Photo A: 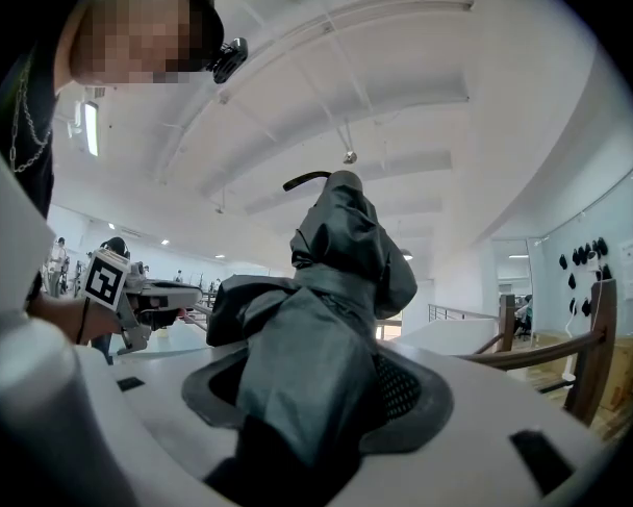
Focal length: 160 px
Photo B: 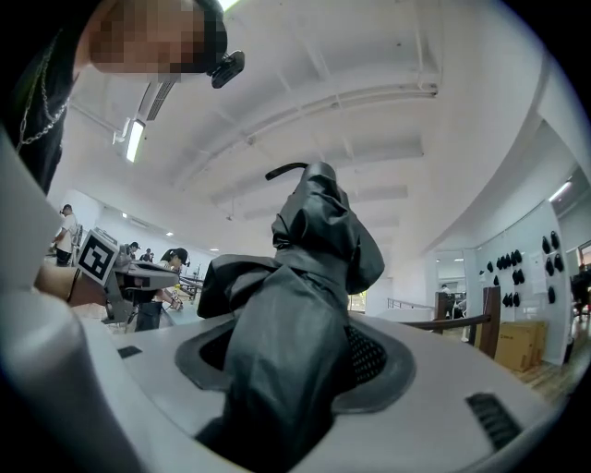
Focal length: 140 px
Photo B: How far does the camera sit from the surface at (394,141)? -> 1.77 meters
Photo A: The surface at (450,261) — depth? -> 3.29 meters
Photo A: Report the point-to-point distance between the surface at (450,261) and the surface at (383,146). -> 3.23 meters
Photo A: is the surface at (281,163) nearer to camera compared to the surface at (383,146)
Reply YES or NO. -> NO
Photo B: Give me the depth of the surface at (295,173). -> 2.80 meters
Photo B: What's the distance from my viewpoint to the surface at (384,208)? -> 3.65 meters
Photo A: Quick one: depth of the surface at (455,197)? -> 2.42 meters
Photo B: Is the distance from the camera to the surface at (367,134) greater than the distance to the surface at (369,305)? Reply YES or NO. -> NO
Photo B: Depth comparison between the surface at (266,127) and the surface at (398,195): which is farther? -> The surface at (398,195)
